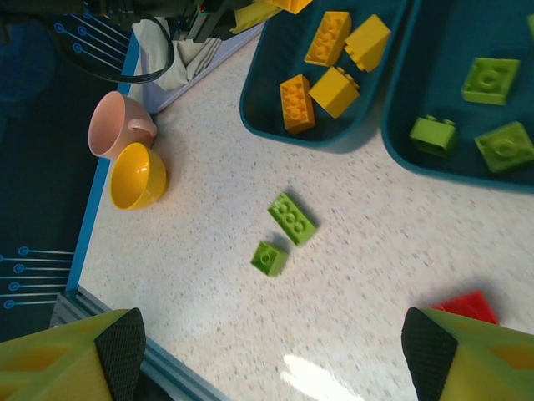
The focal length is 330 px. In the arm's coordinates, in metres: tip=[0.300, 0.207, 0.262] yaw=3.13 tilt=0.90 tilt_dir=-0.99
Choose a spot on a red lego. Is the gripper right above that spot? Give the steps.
Red lego: pixel (471, 305)
Going straight down, the gripper lands at: (434, 298)
Gap right in the image ≈ 0.031 m
Gap up in the image ≈ -0.005 m
Image right, in the arm's axes = (cos(yaw), sin(yaw)) = (cos(3.13), sin(3.13)) = (-1.000, 0.012)
Image up, in the arm's axes = (-sin(yaw), cos(yaw)) = (-0.012, -1.000)
Move = gap right · image right + gap up · image up = 0.031 · (-1.000, 0.012) + (-0.005) · (-0.012, -1.000) = (-0.031, 0.005) m
Target = tip + move = (0.300, 0.207) + (-0.031, 0.005) = (0.269, 0.212) m
Distance to move = √((-0.031)² + 0.005²) = 0.031 m
Lined up (within 0.02 m)? 0.031 ≥ 0.02, so no
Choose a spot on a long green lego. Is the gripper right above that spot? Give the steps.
Long green lego: pixel (295, 225)
Going straight down, the gripper lands at: (434, 298)
Gap right in the image ≈ -0.135 m
Gap up in the image ≈ 0.080 m
Image right, in the arm's axes = (cos(yaw), sin(yaw)) = (cos(3.13), sin(3.13)) = (-1.000, 0.012)
Image up, in the arm's axes = (-sin(yaw), cos(yaw)) = (-0.012, -1.000)
Move = gap right · image right + gap up · image up = -0.135 · (-1.000, 0.012) + 0.080 · (-0.012, -1.000) = (0.134, -0.082) m
Target = tip + move = (0.300, 0.207) + (0.134, -0.082) = (0.434, 0.125) m
Distance to move = √(0.134² + (-0.082)²) = 0.157 m
Lined up (within 0.02 m)? 0.157 ≥ 0.02, so no
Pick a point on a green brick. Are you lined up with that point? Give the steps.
Green brick: pixel (506, 148)
Going straight down, the gripper lands at: (434, 298)
Gap right in the image ≈ 0.073 m
Gap up in the image ≈ 0.118 m
Image right, in the arm's axes = (cos(yaw), sin(yaw)) = (cos(3.13), sin(3.13)) = (-1.000, 0.012)
Image up, in the arm's axes = (-sin(yaw), cos(yaw)) = (-0.012, -1.000)
Move = gap right · image right + gap up · image up = 0.073 · (-1.000, 0.012) + 0.118 · (-0.012, -1.000) = (-0.074, -0.117) m
Target = tip + move = (0.300, 0.207) + (-0.074, -0.117) = (0.226, 0.090) m
Distance to move = √((-0.074)² + (-0.117)²) = 0.138 m
Lined up (within 0.02 m)? 0.138 ≥ 0.02, so no
